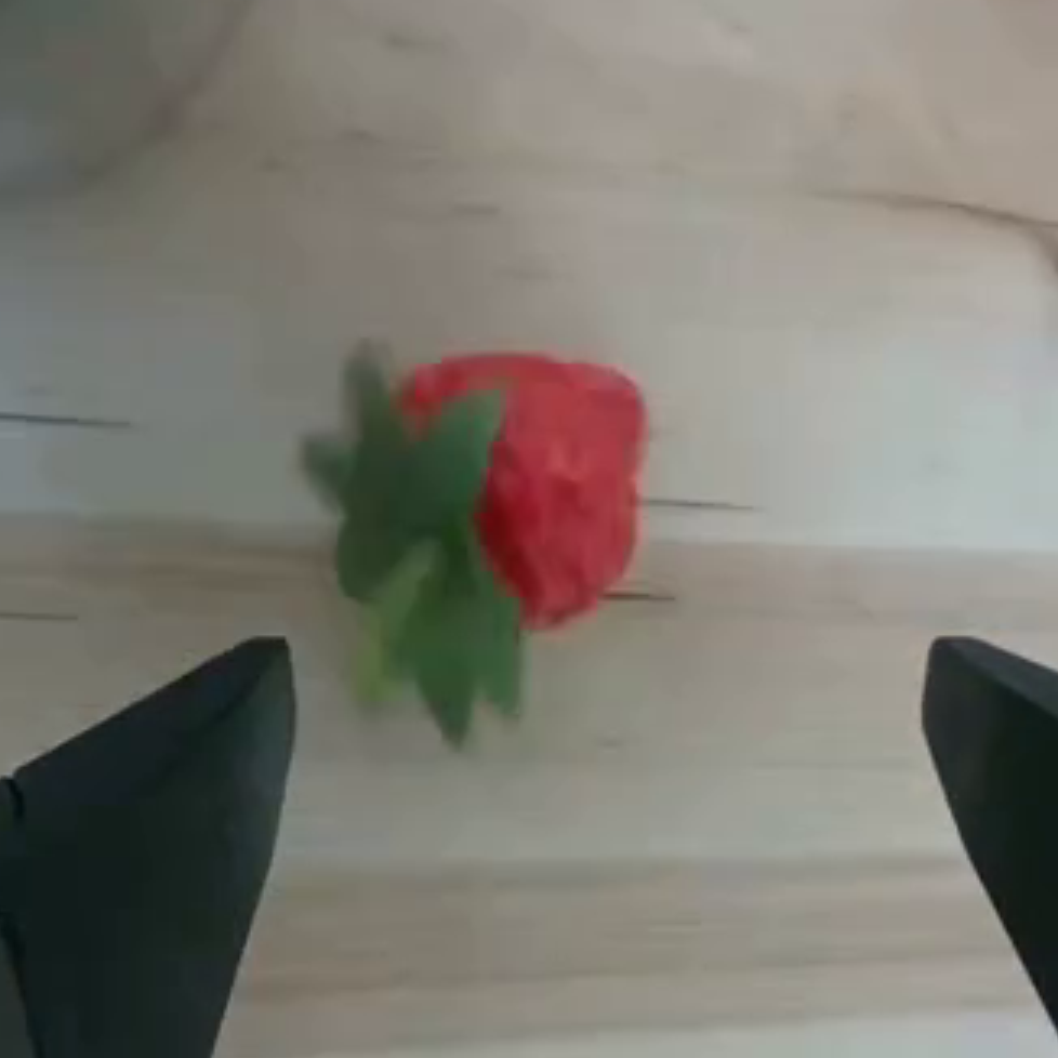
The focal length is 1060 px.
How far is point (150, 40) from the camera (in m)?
0.117
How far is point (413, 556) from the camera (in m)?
0.129
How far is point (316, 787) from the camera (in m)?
0.134
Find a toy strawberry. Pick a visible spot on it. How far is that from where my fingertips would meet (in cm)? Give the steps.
Where the fingertips would meet: at (642, 686), depth ≈ 10.9 cm
Toy strawberry: at (475, 485), depth ≈ 12.3 cm
Ahead = object depth - fingertip depth = 12.3 - 10.9 = 1.4 cm
Right of the fingertips ≈ -1.8 cm
Down from the fingertips ≈ -2.1 cm
Total distance = √(ahead² + right² + down²) = √(1.4² + (-1.8)² + (-2.1)²) = 3.1 cm
